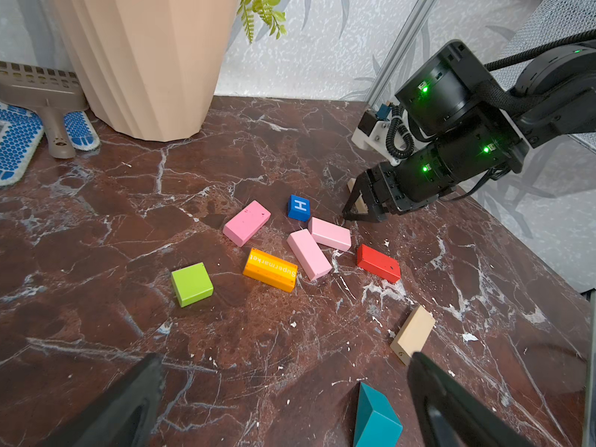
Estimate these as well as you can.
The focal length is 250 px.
To get the green cube located at [191, 281] sliding away from the red block located at [372, 259], which side of it do I hit, left or right, camera view? Right
Swinging the camera left or right would put the beige flowerpot closer to the centre of view. Which is it? Left
Were the red block located at [372, 259] moved across to the gripper's other side, would it appear right of the gripper in the image? No
If one arm comes in from the left edge of the photo and another from the right, which arm is farther from the beige flowerpot, right or left? Right
With y measured upward from the image's bottom edge, is the y of the beige flowerpot greater than the y of the red block located at [372, 259]? Yes
With scissors working down from the picture's top, which of the red block located at [372, 259] or the beige flowerpot do they reach first? The beige flowerpot
